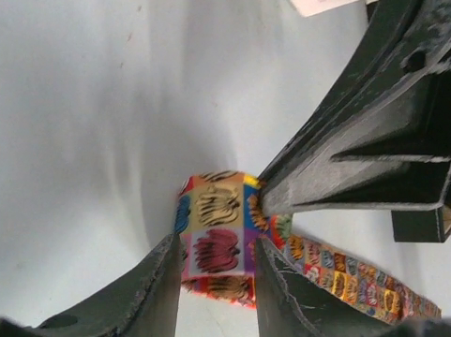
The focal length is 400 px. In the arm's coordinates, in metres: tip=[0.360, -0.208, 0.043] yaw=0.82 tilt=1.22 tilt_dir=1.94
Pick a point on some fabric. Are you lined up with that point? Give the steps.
Fabric: pixel (222, 222)
Where the gripper would land if lowered straight down: (185, 245)
Error right in the picture ≈ 0.010 m
Error up in the picture ≈ 0.010 m
Picture right, in the arm's axes = (cos(yaw), sin(yaw)) = (cos(0.82), sin(0.82)) = (0.682, 0.731)
Picture up, in the arm's axes = (-sin(yaw), cos(yaw)) = (-0.731, 0.682)
Move = error right × picture right + error up × picture up = 0.010 × (0.682, 0.731) + 0.010 × (-0.731, 0.682) = (0.000, 0.014) m
Goal = tip + move = (0.360, -0.208) + (0.000, 0.014) = (0.360, -0.194) m
Length of the move = √(0.000² + 0.014²) = 0.014 m
Lined up (within 0.02 m)? 0.014 < 0.02, so yes
